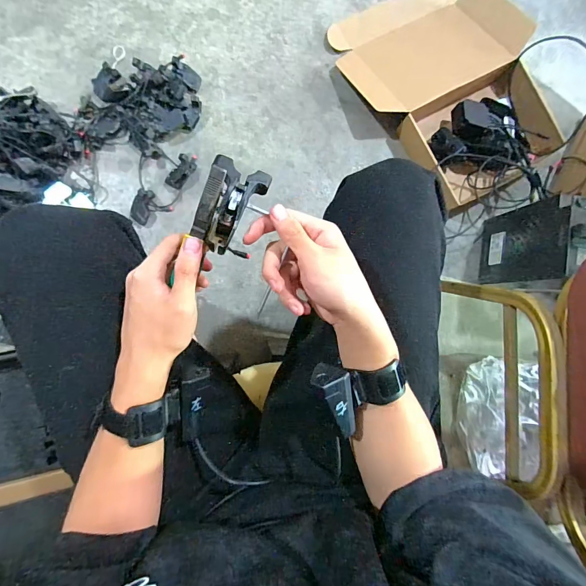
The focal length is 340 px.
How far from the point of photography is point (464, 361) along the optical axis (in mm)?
876

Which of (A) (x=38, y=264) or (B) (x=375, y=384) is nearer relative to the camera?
(B) (x=375, y=384)

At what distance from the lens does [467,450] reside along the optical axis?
0.833 metres

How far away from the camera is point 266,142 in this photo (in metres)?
0.850

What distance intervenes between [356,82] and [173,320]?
0.787 meters

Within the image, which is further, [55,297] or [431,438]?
[55,297]

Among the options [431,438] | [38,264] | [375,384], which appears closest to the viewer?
[375,384]

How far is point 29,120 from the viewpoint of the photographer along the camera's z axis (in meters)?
0.768

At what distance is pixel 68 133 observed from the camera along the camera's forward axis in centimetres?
79.1

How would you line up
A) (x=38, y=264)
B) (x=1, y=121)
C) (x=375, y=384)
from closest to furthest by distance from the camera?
(x=375, y=384) < (x=1, y=121) < (x=38, y=264)

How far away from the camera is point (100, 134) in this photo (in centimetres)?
81.6

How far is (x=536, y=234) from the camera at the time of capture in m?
0.710

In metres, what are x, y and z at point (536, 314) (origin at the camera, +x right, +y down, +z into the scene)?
(0.349, 0.030, 0.480)

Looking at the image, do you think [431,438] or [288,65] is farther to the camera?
[288,65]

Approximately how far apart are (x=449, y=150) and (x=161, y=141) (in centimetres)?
69.5

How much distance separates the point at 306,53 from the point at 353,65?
12.2cm

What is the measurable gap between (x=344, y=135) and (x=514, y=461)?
0.780m

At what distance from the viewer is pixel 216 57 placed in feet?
2.683

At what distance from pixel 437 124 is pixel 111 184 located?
868 mm

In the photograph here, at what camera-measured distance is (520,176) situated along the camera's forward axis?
2.766 ft

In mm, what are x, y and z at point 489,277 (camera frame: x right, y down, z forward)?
(507, -42, 862)

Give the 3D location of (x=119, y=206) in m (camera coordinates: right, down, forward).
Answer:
(-0.433, -0.219, 0.858)

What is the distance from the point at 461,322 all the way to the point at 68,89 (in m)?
1.158
